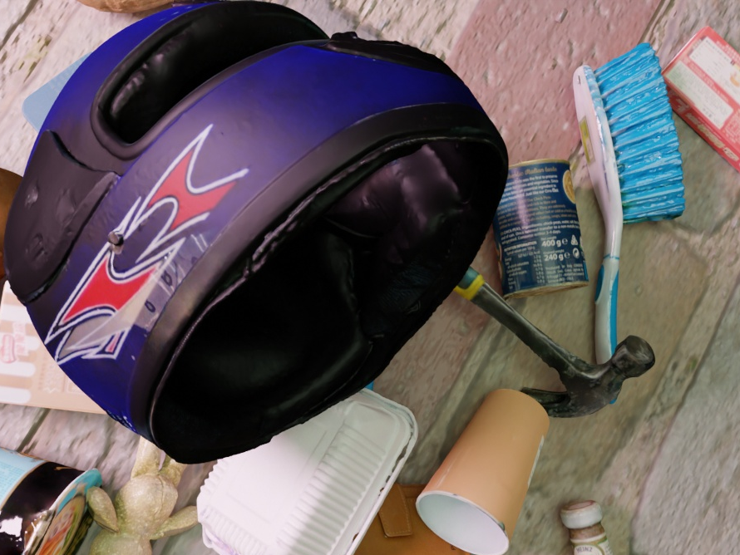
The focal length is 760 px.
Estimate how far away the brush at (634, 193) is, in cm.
69.4
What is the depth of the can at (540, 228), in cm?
66.7
